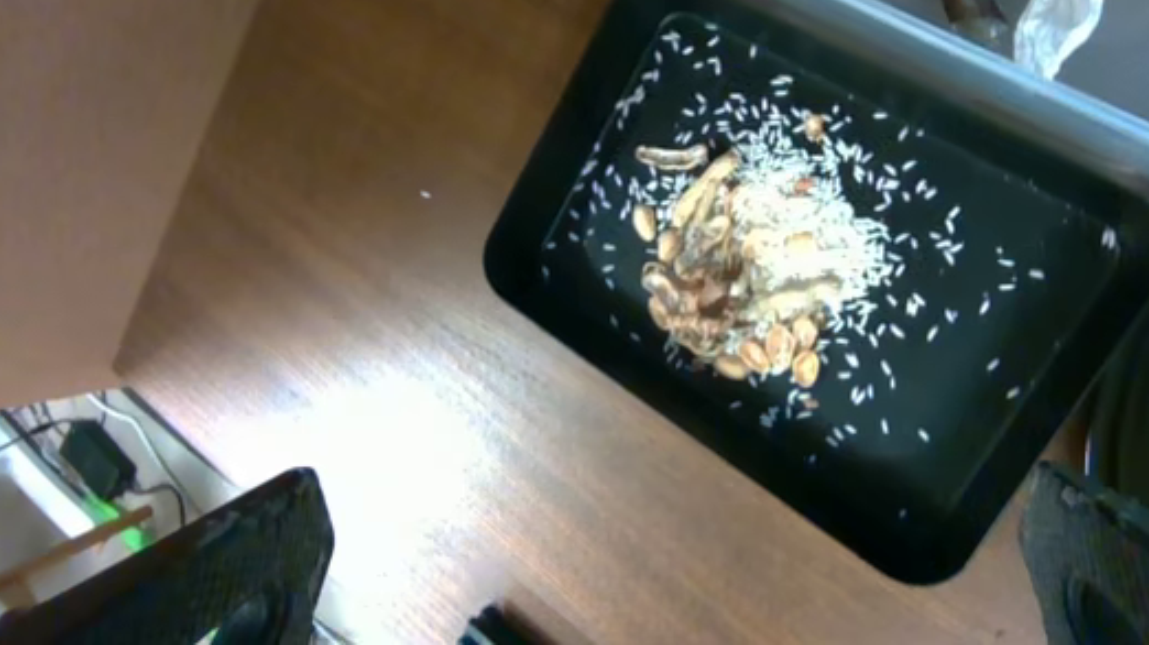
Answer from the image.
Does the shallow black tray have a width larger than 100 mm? yes
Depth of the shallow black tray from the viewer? 322 mm
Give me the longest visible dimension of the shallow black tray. 282 mm
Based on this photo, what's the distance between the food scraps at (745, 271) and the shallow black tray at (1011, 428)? 142 mm
